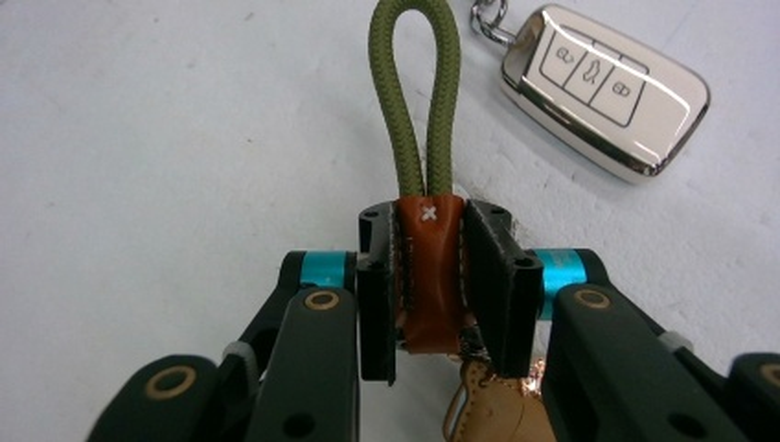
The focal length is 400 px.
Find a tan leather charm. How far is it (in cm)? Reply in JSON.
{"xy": [431, 308], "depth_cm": 9.2}
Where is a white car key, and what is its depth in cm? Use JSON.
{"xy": [609, 96], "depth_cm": 13.2}
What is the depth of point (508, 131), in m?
0.149
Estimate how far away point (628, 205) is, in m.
0.138
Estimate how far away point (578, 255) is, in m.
0.083
